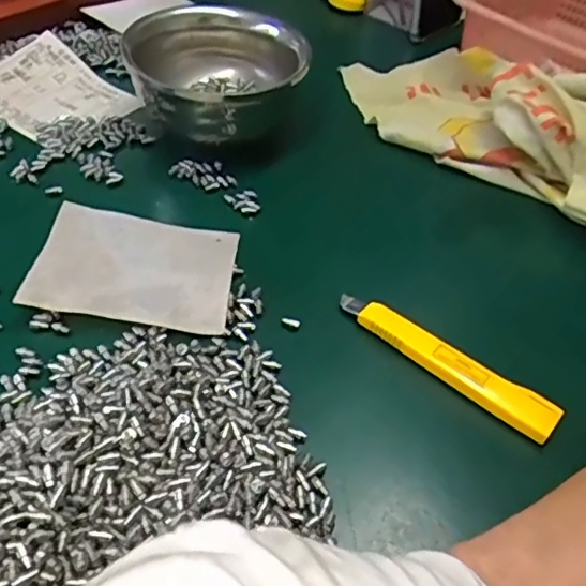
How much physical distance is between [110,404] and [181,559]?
0.123 metres

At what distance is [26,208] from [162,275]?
0.110 metres

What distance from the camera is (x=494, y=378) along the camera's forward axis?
0.324 m

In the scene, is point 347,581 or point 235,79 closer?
point 347,581

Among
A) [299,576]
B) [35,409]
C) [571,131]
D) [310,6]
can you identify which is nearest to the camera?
[299,576]

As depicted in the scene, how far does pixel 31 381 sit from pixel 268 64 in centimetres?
29.0

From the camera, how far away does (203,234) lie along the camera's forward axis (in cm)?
39.1

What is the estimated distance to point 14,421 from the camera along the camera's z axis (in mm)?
289

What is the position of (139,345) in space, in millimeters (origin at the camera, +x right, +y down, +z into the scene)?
(-80, 27, 326)

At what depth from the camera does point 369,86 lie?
1.707 ft

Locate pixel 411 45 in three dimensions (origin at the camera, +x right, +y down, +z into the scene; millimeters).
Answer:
(113, -236, 597)

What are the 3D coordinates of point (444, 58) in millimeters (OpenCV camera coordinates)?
(127, -198, 528)

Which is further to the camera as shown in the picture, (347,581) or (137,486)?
(137,486)

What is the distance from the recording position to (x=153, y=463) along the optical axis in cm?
27.3

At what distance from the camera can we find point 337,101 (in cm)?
53.5

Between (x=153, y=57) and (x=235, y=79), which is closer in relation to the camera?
(x=153, y=57)

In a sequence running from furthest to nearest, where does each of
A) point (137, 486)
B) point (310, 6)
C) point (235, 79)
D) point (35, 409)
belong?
point (310, 6)
point (235, 79)
point (35, 409)
point (137, 486)

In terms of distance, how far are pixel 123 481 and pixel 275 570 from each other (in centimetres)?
11.0

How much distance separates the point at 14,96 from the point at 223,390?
0.314 m

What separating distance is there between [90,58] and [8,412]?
0.339 m

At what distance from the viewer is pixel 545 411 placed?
1.035 ft

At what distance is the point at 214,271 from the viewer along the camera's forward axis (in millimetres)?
363

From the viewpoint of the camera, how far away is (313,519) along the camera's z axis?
0.889 ft
